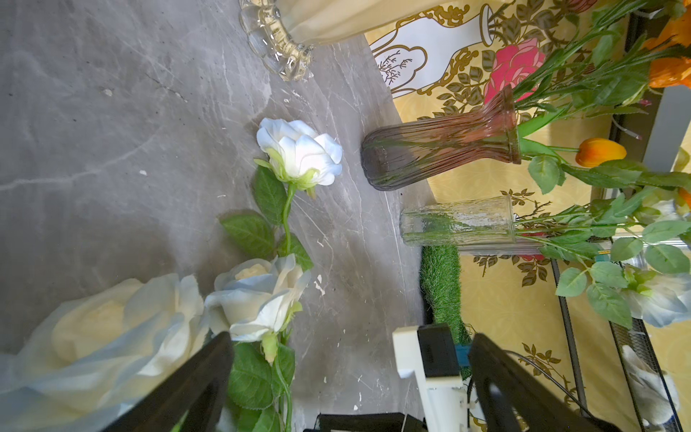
tool-frame planar TCP move to the orange-yellow tulip @ <598, 150>: 309 mm to the right / 15 mm up
Image vertical correction to aim the fingers at the pale blue-white rose @ <306, 155>: Up
range to the green stem @ <291, 185> from gripper tips: 173 mm
L/R of the pale blue-white rose @ <306, 155> w.r.t. gripper: Left
the pale blue-white rose @ <306, 155> z distance from camera: 224 mm
